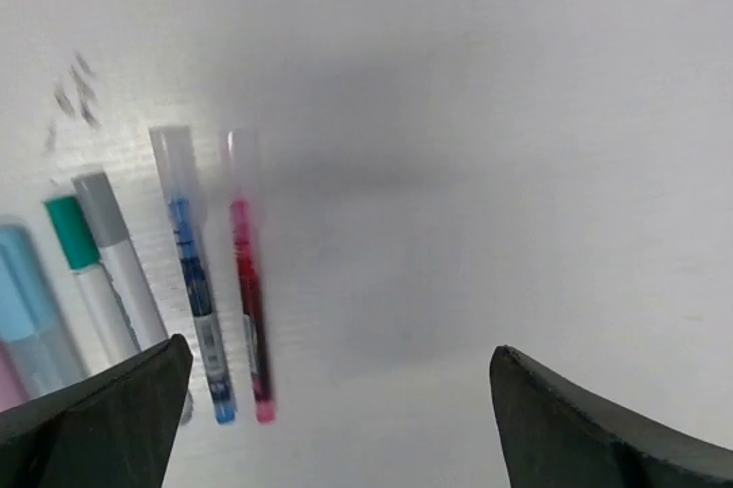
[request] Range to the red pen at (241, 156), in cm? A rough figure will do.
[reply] 23
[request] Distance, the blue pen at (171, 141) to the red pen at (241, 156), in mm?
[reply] 30
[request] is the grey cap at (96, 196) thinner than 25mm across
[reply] yes
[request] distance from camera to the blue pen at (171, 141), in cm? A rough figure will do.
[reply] 23
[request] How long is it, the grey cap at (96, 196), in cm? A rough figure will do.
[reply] 3
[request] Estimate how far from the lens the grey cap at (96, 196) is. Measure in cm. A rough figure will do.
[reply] 22
